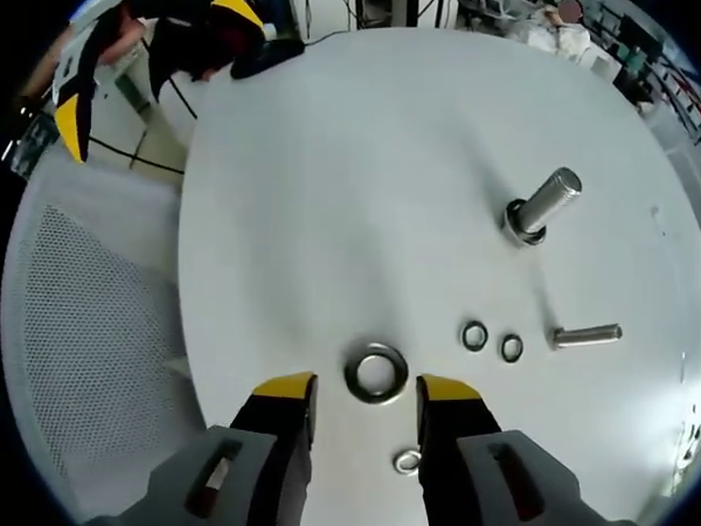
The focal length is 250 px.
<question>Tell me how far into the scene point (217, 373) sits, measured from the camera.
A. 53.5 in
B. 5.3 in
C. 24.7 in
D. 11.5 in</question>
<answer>B.</answer>
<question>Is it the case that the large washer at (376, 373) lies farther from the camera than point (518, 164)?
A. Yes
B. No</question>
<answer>B.</answer>
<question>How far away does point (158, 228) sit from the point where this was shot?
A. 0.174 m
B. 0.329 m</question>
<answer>A.</answer>
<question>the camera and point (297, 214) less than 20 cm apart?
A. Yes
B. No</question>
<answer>A.</answer>
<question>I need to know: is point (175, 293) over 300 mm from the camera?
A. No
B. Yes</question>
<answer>A.</answer>
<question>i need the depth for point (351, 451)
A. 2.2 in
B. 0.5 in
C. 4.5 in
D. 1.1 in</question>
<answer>C.</answer>
